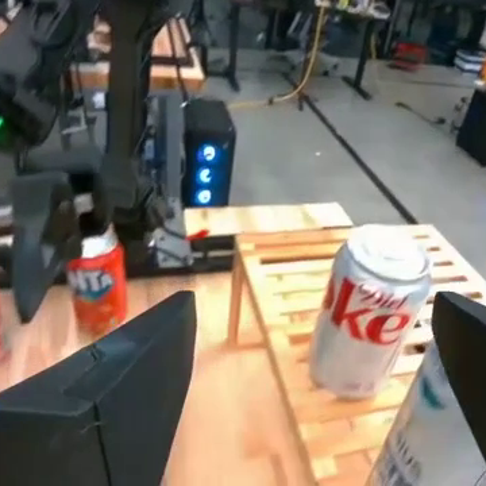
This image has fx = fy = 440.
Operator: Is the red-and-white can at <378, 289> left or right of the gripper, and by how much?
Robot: right: 4.6cm
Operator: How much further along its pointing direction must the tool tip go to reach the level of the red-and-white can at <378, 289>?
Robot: about 14.1cm
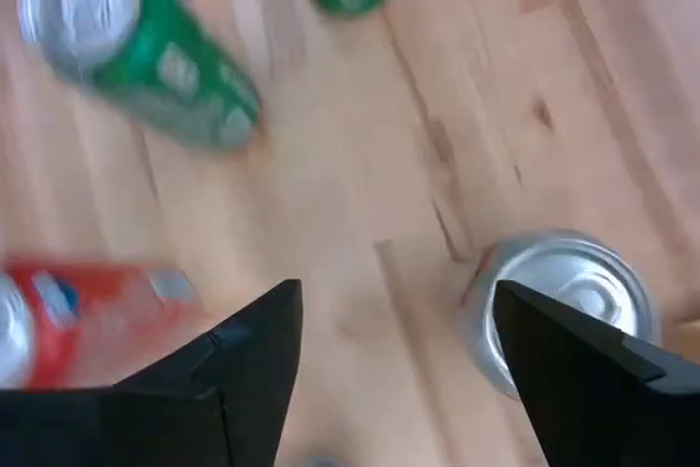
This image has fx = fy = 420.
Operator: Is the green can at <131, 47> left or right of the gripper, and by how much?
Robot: left: 10.8cm
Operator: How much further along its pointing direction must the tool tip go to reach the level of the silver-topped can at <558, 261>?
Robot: about 3.1cm
